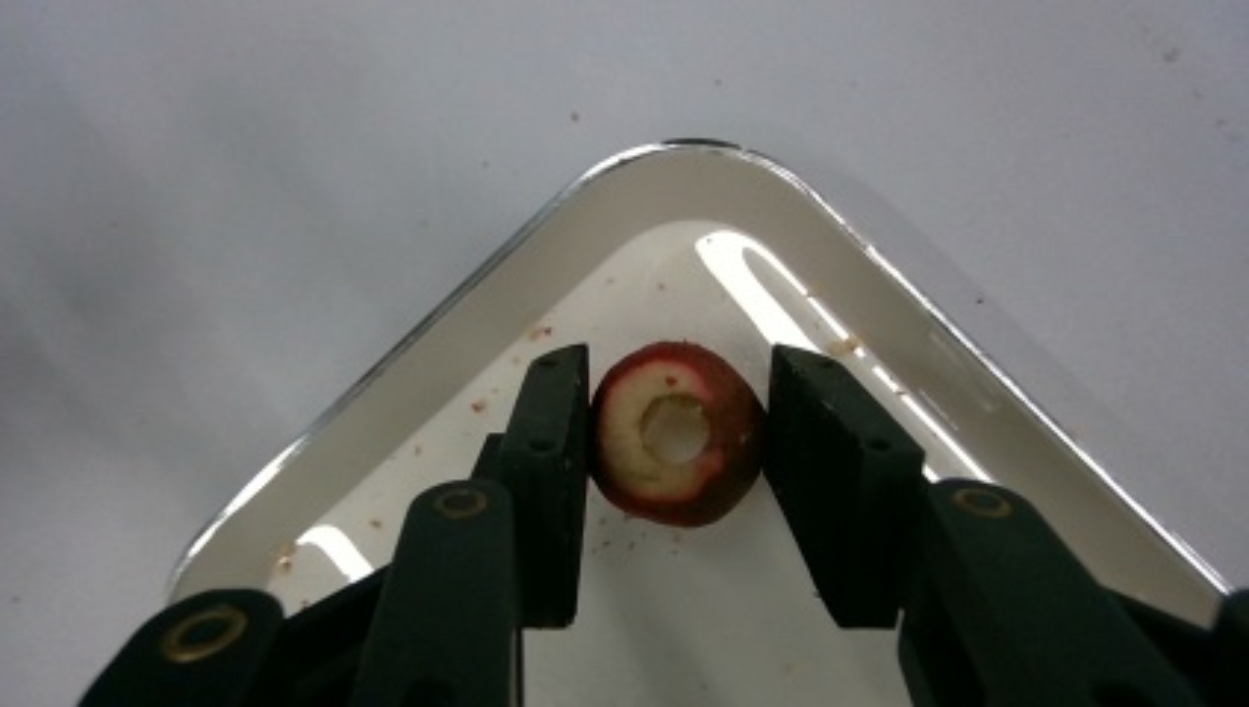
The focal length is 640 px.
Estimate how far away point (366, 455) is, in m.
0.13
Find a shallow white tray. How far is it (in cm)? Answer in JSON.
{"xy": [687, 245], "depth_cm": 12.5}
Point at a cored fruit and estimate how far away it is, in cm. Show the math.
Position in the image: (678, 410)
Opposite edges: (678, 343), (678, 525)
Apparent span = 525 − 343 = 182 px
Actual span ≈ 2.4 cm
Depth = focal length × actual span ÷ apparent span = 640 × 2.4 ÷ 182 = 8.4 cm
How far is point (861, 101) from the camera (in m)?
0.12
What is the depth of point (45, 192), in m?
0.17
